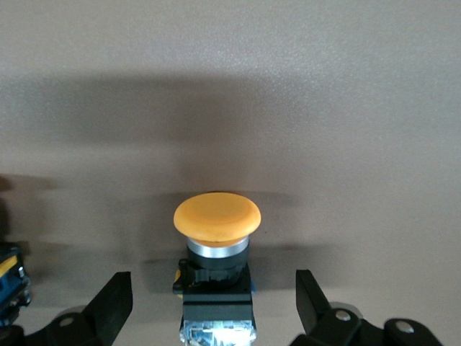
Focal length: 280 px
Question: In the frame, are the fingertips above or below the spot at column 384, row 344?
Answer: Above

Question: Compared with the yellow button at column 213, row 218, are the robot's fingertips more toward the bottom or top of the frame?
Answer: Bottom

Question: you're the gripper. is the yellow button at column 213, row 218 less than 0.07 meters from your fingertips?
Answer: Yes

